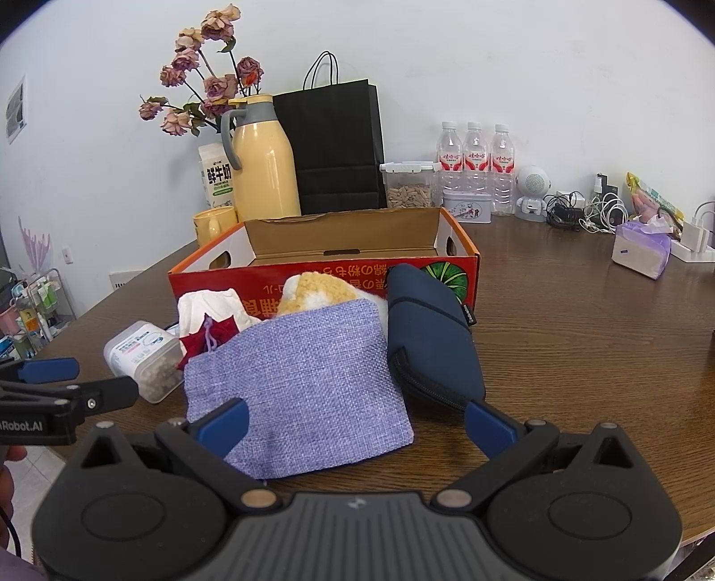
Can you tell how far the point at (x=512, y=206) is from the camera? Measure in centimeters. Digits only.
71
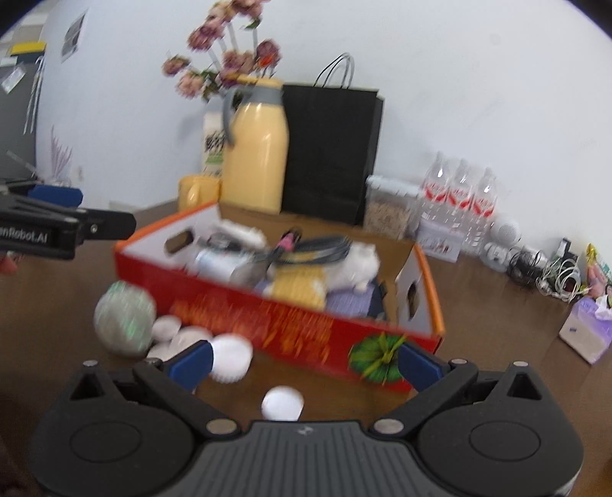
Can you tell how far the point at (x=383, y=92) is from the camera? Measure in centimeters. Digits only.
59
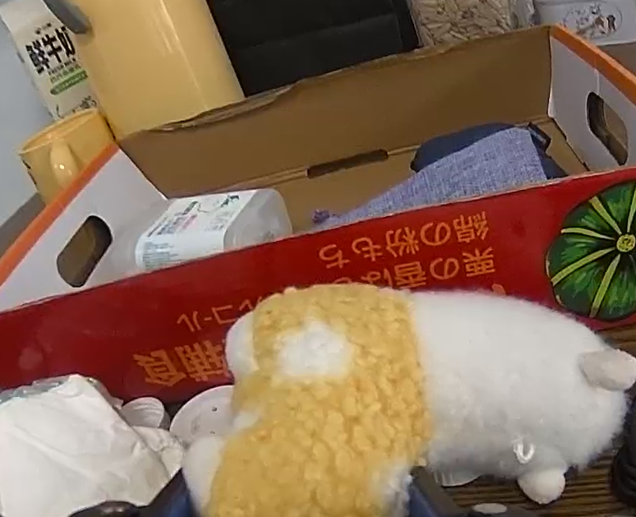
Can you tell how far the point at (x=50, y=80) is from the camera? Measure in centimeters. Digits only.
65
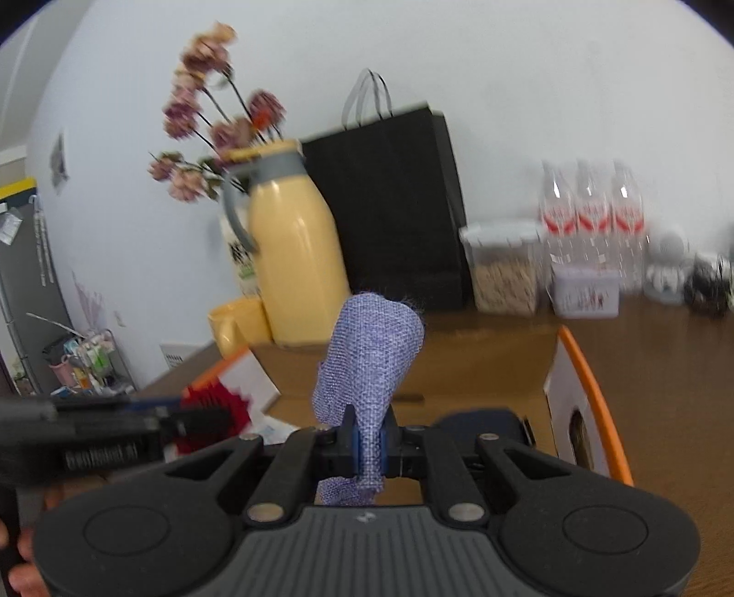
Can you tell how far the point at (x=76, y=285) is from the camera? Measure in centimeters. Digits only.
156
